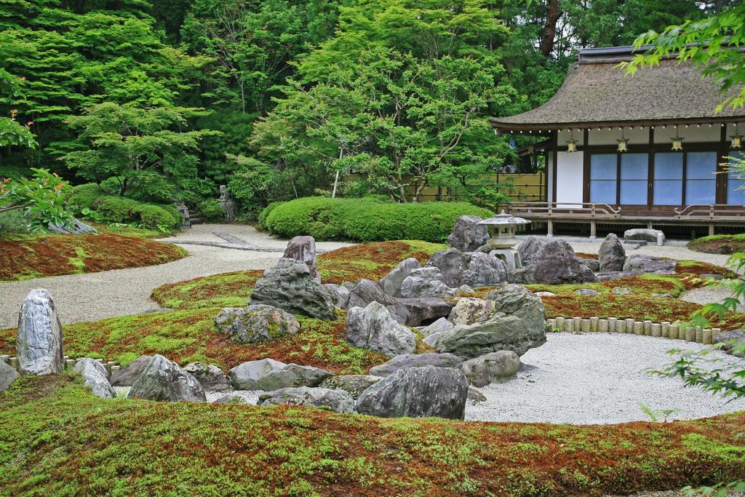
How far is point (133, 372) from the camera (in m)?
6.16
